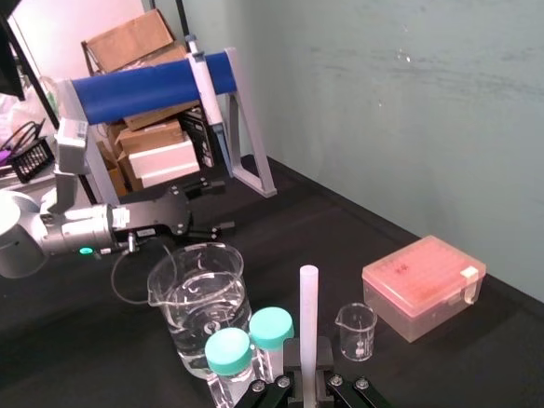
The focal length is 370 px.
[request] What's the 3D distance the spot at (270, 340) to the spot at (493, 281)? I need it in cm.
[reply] ~33.6 centimetres
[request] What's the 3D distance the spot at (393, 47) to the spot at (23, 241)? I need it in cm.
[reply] ~78.4 centimetres
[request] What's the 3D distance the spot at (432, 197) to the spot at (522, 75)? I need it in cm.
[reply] ~33.1 centimetres
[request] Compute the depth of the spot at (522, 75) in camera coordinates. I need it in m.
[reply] ~0.605 metres
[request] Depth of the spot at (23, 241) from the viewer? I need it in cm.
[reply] ~42.8 centimetres
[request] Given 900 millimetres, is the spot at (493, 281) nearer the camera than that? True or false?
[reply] true
